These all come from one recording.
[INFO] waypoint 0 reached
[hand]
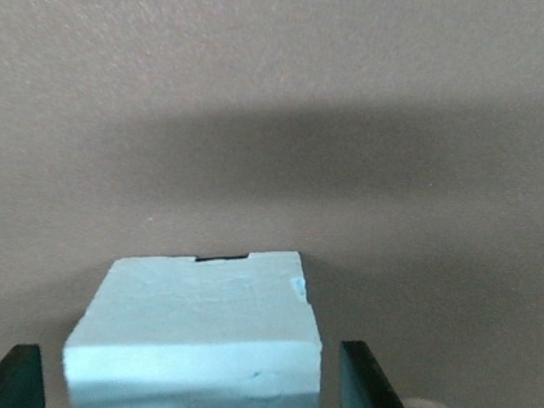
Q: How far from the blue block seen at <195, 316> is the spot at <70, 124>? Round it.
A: ~7 centimetres
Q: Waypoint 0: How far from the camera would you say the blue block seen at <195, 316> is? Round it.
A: ~12 centimetres
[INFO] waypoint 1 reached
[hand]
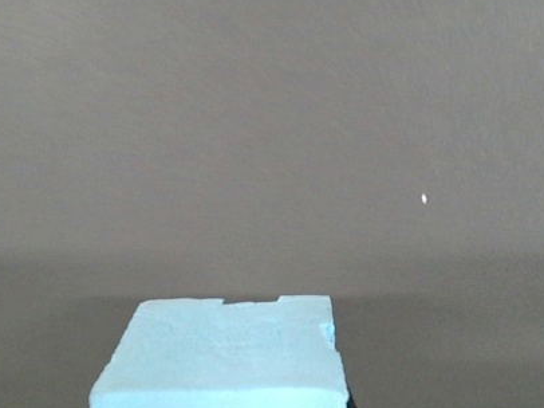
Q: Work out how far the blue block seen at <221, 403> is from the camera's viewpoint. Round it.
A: ~11 centimetres
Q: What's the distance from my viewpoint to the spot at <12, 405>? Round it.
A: ~24 centimetres
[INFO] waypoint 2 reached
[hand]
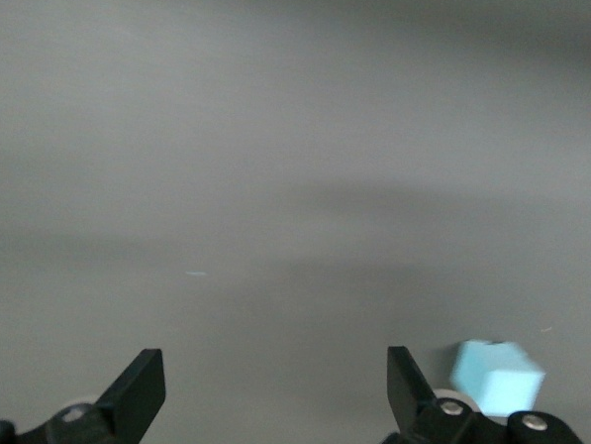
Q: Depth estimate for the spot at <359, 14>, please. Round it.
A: ~36 centimetres
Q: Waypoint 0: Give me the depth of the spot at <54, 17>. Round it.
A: ~14 centimetres
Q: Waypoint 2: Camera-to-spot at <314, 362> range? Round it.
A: ~46 centimetres
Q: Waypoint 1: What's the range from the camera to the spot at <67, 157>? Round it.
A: ~23 centimetres
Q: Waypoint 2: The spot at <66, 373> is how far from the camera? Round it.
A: ~45 centimetres
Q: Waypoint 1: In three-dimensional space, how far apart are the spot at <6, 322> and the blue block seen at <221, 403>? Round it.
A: ~17 centimetres
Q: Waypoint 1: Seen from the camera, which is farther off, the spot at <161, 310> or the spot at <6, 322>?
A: The spot at <6, 322>
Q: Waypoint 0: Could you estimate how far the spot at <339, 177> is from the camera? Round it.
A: ~16 centimetres
